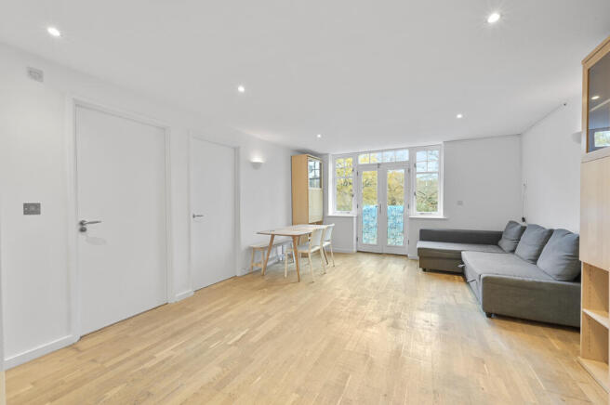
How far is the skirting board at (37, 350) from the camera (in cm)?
182.2
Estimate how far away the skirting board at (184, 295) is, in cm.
285.3
